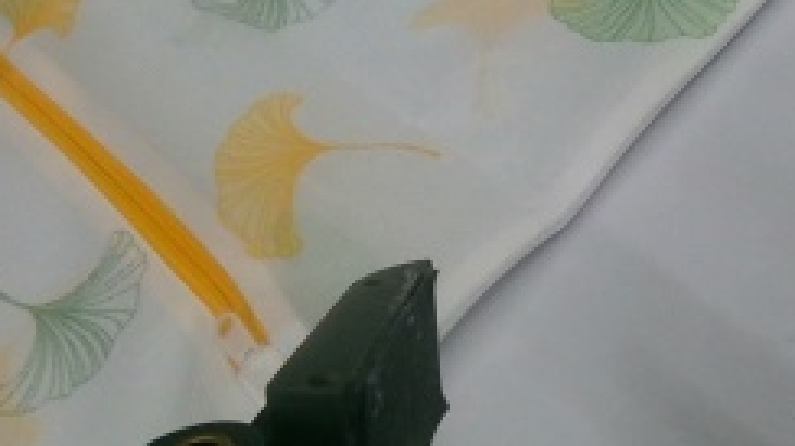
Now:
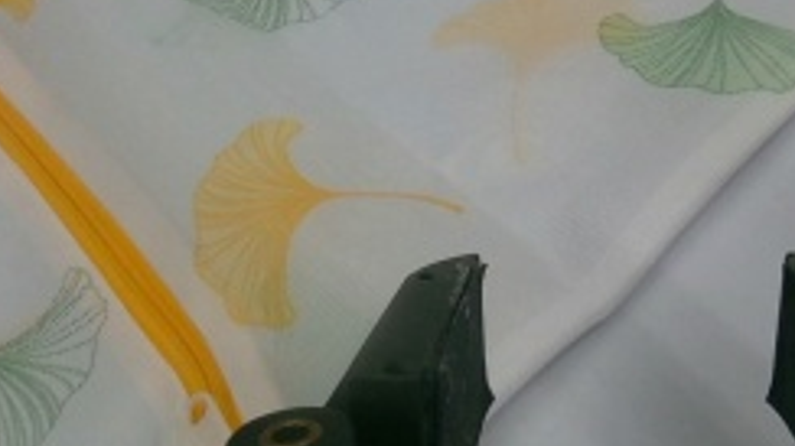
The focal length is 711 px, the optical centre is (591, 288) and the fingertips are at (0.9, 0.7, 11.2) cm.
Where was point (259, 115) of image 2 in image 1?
[265, 93]
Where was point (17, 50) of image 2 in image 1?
[60, 61]
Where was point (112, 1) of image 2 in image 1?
[138, 16]
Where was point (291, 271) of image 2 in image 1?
[297, 210]
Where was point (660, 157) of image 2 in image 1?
[602, 99]
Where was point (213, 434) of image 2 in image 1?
[240, 342]
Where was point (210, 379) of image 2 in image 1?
[233, 302]
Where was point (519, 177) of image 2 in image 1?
[485, 125]
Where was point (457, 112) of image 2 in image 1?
[432, 79]
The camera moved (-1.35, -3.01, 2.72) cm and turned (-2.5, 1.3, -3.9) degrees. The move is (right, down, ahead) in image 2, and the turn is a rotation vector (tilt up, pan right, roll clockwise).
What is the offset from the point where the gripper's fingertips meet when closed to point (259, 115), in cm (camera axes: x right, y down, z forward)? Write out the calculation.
Same point in image 1: (265, 93)
Lens distortion: small
Without the rotation = (265, 93) rotated by (2.5, -1.3, 3.9) degrees = (256, 34)
Disparity in y = 34 − 115 = -81 px
Pixels from centre = 34 − 288 = -254 px
Depth = (focal length × move down − pixels from centre × move ahead) ÷ disparity = (711 × (-3.01) − (-254) × 2.72) ÷ (-81) = (-2140.11 − (-690.88)) ÷ (-81) = -1449.23 ÷ (-81) = 17.9 cm
Right of the camera = (x − centre x) × depth ÷ focal length = (259 − 591) × 17.9 ÷ 711 = -8.4 cm
Down from the camera = (y − centre y) × depth ÷ focal length = (115 − 288) × 17.9 ÷ 711 = -4.4 cm
Offset = (right, down, depth) − fingertips = (-8.4, -4.4, 17.9) − (0.9, 0.7, 11.2) = (-9.3, -5.1, 6.7) cm
Between the fingers? no
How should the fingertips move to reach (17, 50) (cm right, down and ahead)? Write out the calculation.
Same point in image 1: (60, 61)
Lens distortion: small
Without the rotation = (60, 61) rotated by (2.5, -1.3, 3.9) degrees = (44, -16)
Disparity in y = -16 − 50 = -66 px
Pixels from centre = -16 − 288 = -304 px
Depth = (focal length × move down − pixels from centre × move ahead) ÷ disparity = (711 × (-3.01) − (-304) × 2.72) ÷ (-66) = (-2140.11 − (-826.88)) ÷ (-66) = -1313.23 ÷ (-66) = 19.9 cm
Right of the camera ≈ -16.3 cm
Down from the camera ≈ -6.7 cm
Offset = (right, down, depth) − fingertips = (-16.3, -6.7, 19.9) − (0.9, 0.7, 11.2) = (-17.2, -7.4, 8.7) cm
Between the fingers? no
